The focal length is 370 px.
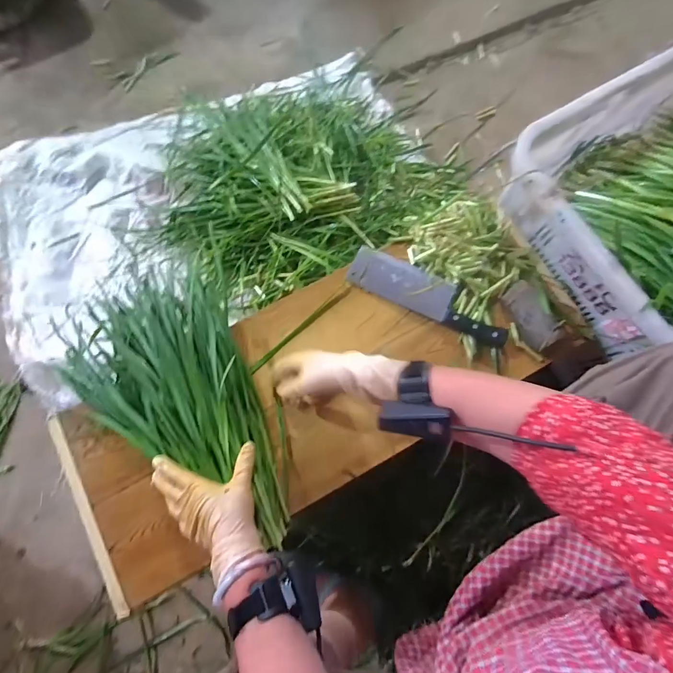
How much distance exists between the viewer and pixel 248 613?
1.242 feet

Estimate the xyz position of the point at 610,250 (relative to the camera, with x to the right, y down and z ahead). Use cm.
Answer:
(39.2, -12.2, 53.5)

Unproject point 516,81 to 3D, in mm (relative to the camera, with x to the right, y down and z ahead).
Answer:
(544, -774, 1136)

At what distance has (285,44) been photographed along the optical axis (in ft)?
3.98

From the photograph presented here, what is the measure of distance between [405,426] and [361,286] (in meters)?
0.31

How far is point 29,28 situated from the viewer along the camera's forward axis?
1.22 metres

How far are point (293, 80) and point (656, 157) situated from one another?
3.017ft

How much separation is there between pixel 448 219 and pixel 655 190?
366 millimetres

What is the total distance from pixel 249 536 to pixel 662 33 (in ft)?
5.66

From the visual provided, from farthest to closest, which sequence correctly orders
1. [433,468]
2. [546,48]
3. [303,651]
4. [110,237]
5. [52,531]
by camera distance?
[546,48] → [110,237] → [52,531] → [433,468] → [303,651]

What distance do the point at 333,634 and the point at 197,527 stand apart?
255mm

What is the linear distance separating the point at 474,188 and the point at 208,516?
1009 mm

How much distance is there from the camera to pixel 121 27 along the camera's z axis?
1156 millimetres

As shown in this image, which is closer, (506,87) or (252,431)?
(252,431)

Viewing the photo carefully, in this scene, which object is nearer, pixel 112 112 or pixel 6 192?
pixel 6 192

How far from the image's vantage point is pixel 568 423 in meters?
0.31

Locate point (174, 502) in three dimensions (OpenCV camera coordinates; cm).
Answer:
(-21.4, 22.0, 49.6)

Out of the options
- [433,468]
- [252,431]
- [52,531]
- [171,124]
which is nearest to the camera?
[252,431]

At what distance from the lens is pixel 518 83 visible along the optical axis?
3.705 feet

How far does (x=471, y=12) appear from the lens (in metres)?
1.23

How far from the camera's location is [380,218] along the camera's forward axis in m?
0.94

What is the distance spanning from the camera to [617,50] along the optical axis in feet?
3.75

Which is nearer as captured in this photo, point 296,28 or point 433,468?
point 433,468
